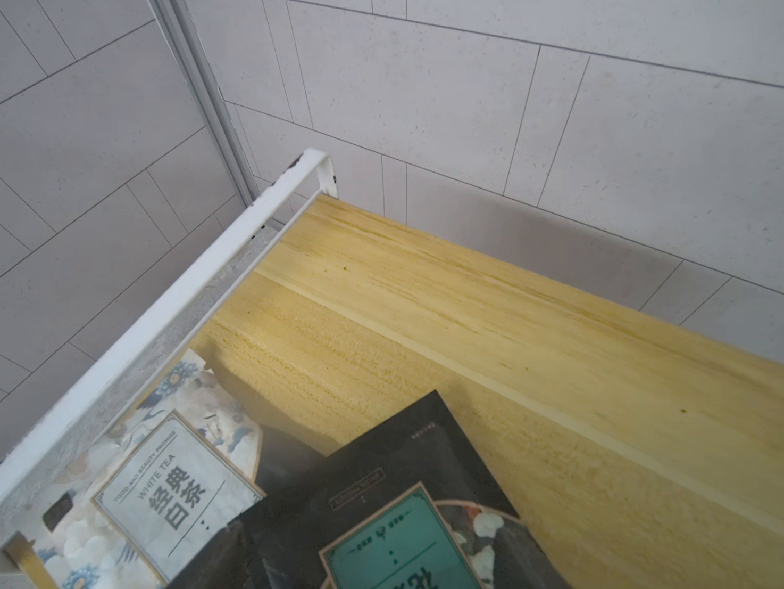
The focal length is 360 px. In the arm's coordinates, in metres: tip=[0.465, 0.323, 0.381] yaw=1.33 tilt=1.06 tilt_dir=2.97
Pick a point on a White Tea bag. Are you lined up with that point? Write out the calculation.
White Tea bag: pixel (169, 497)
Where the gripper would land if lowered straight down: (373, 549)
Offset right in the picture ≈ -0.070 m
Offset up in the picture ≈ 0.015 m
Picture right, in the arm's axes = (cos(yaw), sin(yaw)) = (cos(1.33), sin(1.33)) = (0.238, 0.971)
Picture up, in the arm's axes = (-sin(yaw), cos(yaw)) = (-0.971, 0.238)
Move = offset right * picture right + offset up * picture up = -0.070 * (0.238, 0.971) + 0.015 * (-0.971, 0.238) = (-0.031, -0.064) m
New position = tip + move = (0.465, 0.323) + (-0.031, -0.064) = (0.434, 0.259) m
Distance to move = sqrt((-0.031)^2 + (-0.064)^2) = 0.071 m
Lined up (within 0.02 m)? 0.071 >= 0.02, so no
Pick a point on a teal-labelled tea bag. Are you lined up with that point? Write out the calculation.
Teal-labelled tea bag: pixel (402, 564)
Where the gripper would land if lowered straight down: (373, 549)
Offset right in the picture ≈ 0.009 m
Offset up in the picture ≈ -0.004 m
Picture right, in the arm's axes = (cos(yaw), sin(yaw)) = (cos(1.33), sin(1.33)) = (0.238, 0.971)
Picture up, in the arm's axes = (-sin(yaw), cos(yaw)) = (-0.971, 0.238)
Move = offset right * picture right + offset up * picture up = 0.009 * (0.238, 0.971) + (-0.004) * (-0.971, 0.238) = (0.006, 0.008) m
New position = tip + move = (0.465, 0.323) + (0.006, 0.008) = (0.471, 0.331) m
Distance to move = sqrt(0.006^2 + 0.008^2) = 0.010 m
Lined up (within 0.02 m)? 0.010 < 0.02, so yes
